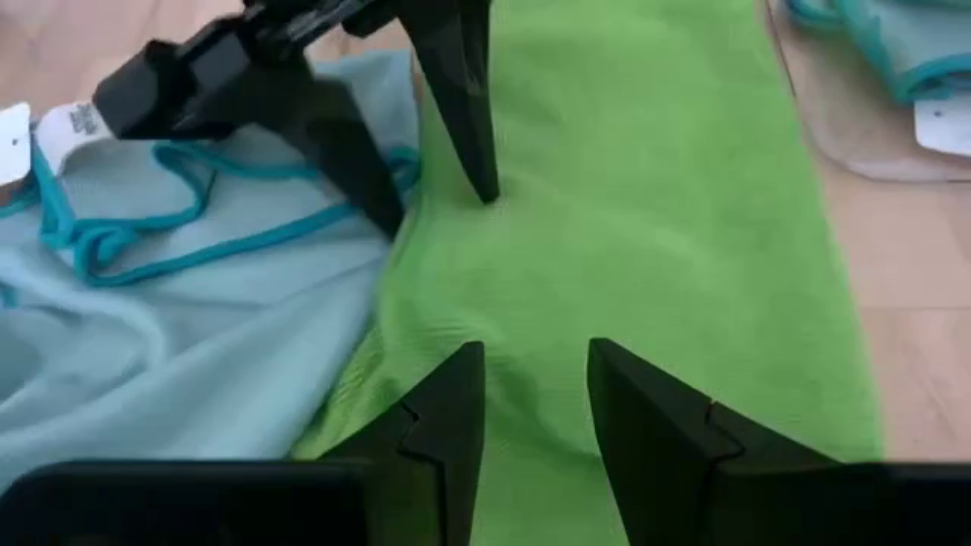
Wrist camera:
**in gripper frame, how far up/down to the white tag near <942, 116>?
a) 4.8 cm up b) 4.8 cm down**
a

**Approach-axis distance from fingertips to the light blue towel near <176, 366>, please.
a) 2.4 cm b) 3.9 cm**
b

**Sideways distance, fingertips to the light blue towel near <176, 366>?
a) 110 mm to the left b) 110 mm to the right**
a

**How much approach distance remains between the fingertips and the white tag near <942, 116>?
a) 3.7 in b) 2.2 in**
a

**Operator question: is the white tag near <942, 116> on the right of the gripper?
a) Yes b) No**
a

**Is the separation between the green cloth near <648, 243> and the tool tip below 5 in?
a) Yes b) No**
a

